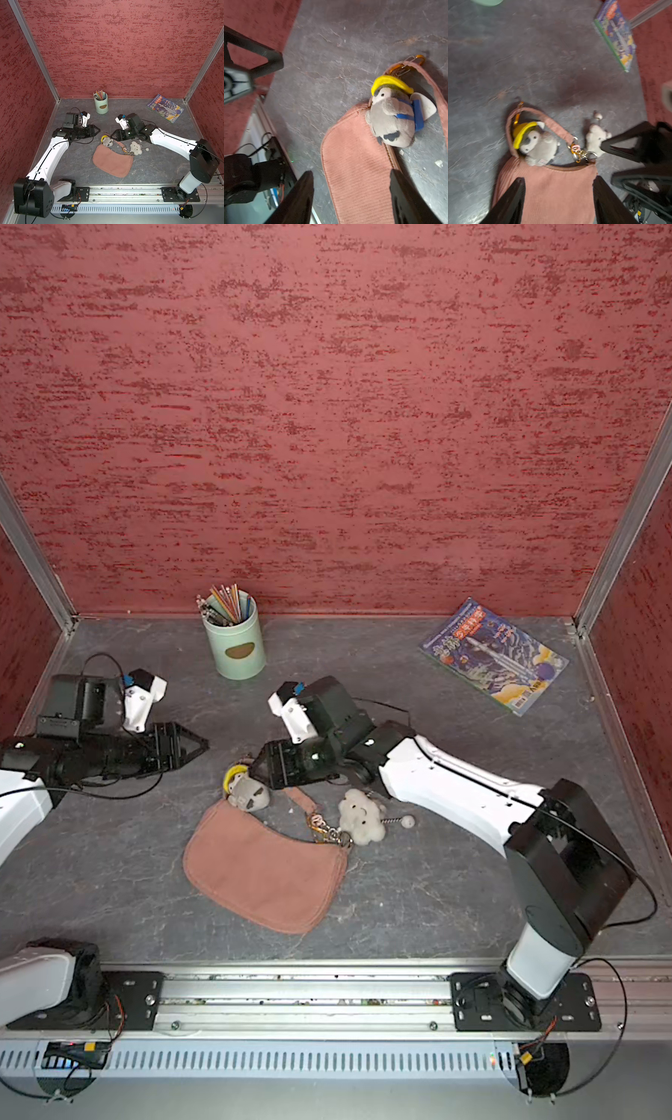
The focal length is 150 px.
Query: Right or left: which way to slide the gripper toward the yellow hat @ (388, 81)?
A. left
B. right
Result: B.
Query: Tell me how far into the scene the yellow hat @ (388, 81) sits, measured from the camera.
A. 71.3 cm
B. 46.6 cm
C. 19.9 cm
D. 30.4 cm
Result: C.
